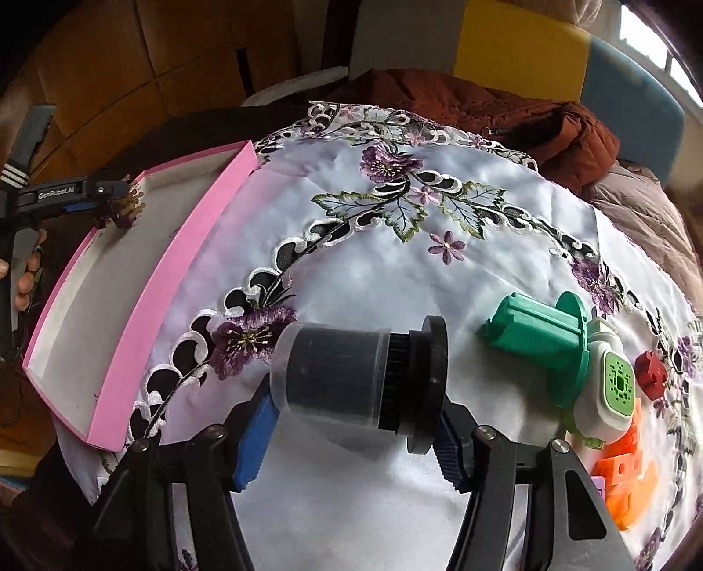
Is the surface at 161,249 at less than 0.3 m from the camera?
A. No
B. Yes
B
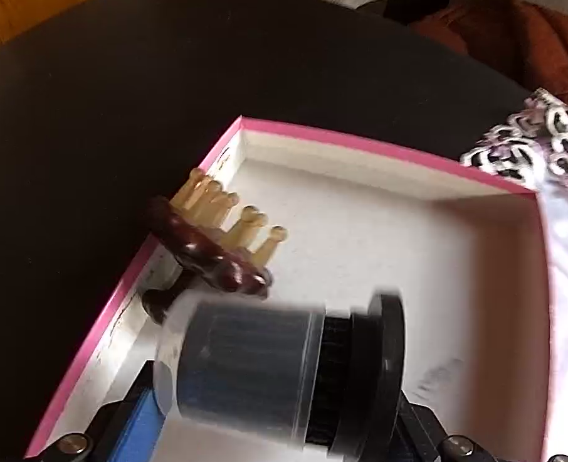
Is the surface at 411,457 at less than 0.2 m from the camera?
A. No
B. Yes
B
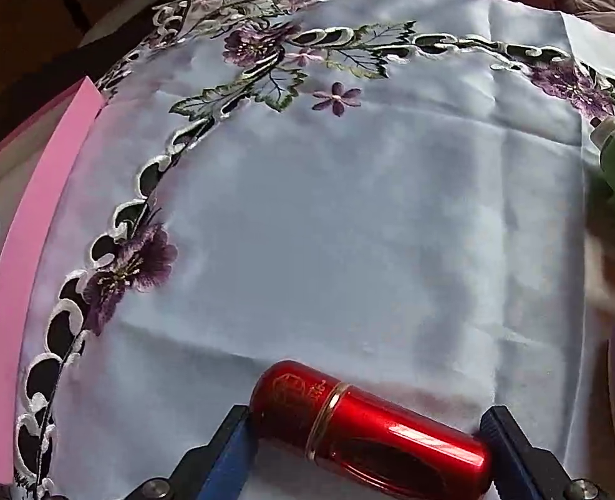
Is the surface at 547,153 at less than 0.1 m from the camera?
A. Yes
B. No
B
